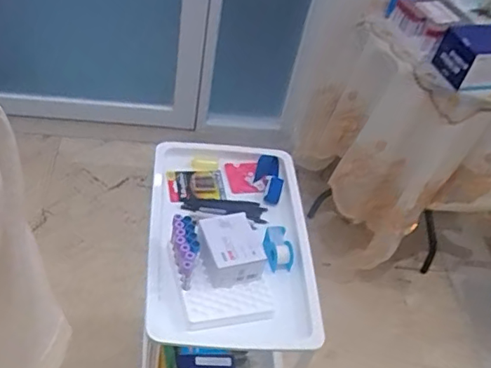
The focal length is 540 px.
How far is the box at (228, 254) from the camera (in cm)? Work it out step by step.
Opposite edges: (224, 215), (240, 283)
Physical span ≈ 11.3 cm
Apparent span = √((240 - 224)² + (283 - 215)²) = 70 px
Depth = focal length × physical span / apparent span = 540 × 11.3 / 70 = 87.2 cm
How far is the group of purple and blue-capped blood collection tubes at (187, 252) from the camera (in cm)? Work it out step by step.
Opposite edges: (174, 214), (189, 289)
Physical span ≈ 12.0 cm
Apparent span = √((189 - 174)² + (289 - 214)²) = 76 px
Depth = focal length × physical span / apparent span = 540 × 12.0 / 76 = 85.3 cm
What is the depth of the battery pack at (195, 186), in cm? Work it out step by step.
Opposite edges: (168, 187), (223, 183)
Physical span ≈ 10.4 cm
Apparent span = √((223 - 168)² + (187 - 183)²) = 55 px
Depth = focal length × physical span / apparent span = 540 × 10.4 / 55 = 102.1 cm
